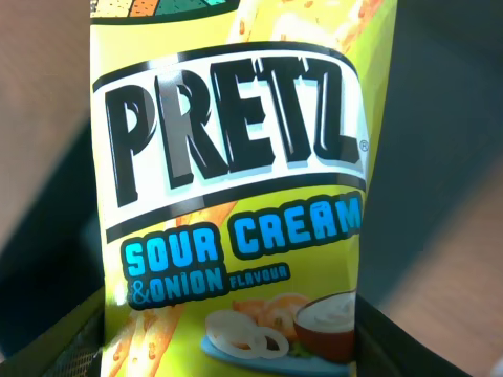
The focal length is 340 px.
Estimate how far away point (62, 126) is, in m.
0.322
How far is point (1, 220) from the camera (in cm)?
34.8
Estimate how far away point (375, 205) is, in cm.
22.2
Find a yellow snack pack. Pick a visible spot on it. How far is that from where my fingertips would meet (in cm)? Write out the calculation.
Where the fingertips would meet: at (218, 311), depth ≈ 9.5 cm
Yellow snack pack: at (239, 84), depth ≈ 7.9 cm
Ahead = object depth - fingertip depth = 7.9 - 9.5 = -1.6 cm
Right of the fingertips ≈ 0.5 cm
Down from the fingertips ≈ -5.9 cm
Straight-line distance = sqrt(ahead^2 + right^2 + down^2) = sqrt((-1.6)^2 + 0.5^2 + (-5.9)^2) = 6.1 cm
